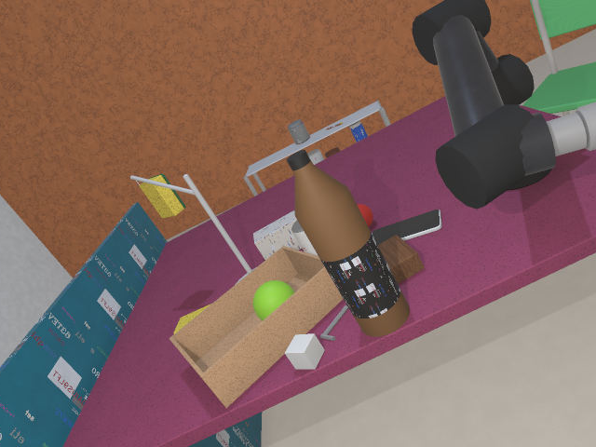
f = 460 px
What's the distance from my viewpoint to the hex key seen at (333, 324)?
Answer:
around 31.3in
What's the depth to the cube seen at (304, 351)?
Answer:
around 28.2in
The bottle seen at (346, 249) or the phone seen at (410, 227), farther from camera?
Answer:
the phone
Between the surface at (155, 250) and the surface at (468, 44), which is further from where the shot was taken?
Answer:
the surface at (155, 250)
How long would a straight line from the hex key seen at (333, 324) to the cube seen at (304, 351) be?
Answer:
around 3.9in
